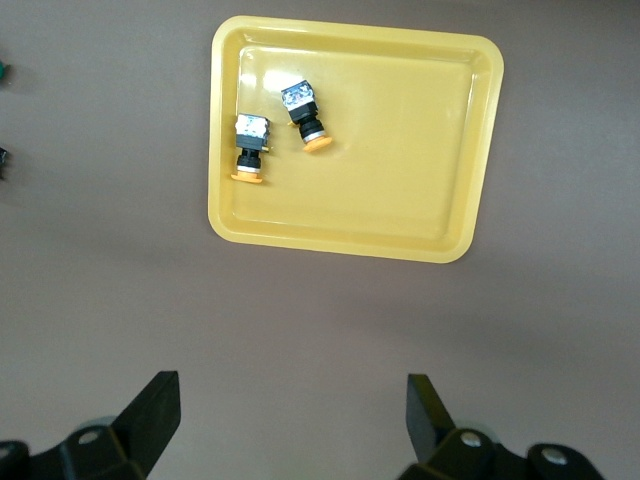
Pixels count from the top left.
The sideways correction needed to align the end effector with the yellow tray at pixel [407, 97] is 0.117 m to the right.
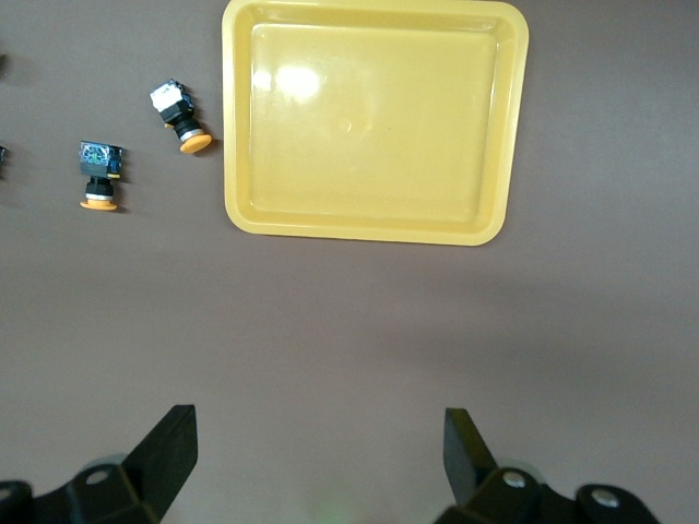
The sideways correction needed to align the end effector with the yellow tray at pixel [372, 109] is 0.039 m to the right.
